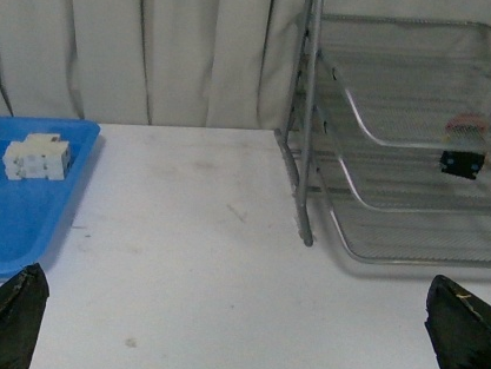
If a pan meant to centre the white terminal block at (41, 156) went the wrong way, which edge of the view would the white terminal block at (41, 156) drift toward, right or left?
left

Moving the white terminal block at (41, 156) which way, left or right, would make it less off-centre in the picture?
right

